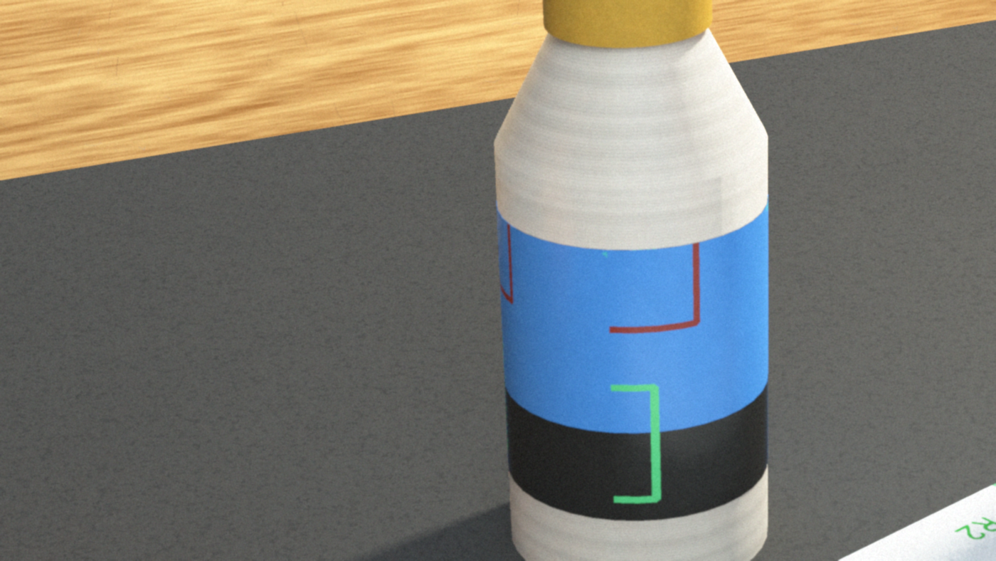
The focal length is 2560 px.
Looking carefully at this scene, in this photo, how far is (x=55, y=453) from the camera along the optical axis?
0.535 m

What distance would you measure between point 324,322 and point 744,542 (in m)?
0.147

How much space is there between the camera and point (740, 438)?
0.469 meters

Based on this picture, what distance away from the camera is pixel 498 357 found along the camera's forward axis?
56.9 cm

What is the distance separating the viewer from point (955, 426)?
52.9 centimetres

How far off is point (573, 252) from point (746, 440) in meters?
0.052

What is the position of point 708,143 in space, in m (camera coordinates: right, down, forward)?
(0.037, -0.024, 0.445)

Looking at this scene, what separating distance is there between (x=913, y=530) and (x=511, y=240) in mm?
89

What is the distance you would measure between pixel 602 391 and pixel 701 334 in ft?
0.067

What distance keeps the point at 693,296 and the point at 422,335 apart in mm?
141

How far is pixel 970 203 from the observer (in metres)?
0.641

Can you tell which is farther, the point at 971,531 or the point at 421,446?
the point at 421,446

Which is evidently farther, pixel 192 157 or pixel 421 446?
pixel 192 157

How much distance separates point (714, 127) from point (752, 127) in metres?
0.012

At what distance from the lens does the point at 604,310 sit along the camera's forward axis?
1.479 ft

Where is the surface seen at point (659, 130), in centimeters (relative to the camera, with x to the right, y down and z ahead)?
(2.8, -2.6, 44.2)

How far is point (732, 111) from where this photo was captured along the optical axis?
1.478 feet

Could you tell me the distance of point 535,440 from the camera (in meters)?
0.470

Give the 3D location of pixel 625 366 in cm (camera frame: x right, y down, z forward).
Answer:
(2.3, 1.5, 45.4)

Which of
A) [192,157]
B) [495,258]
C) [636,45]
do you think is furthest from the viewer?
[192,157]

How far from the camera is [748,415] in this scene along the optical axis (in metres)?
0.469

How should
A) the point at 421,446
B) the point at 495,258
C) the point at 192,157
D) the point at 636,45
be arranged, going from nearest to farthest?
the point at 636,45, the point at 421,446, the point at 495,258, the point at 192,157

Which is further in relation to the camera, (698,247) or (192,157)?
(192,157)
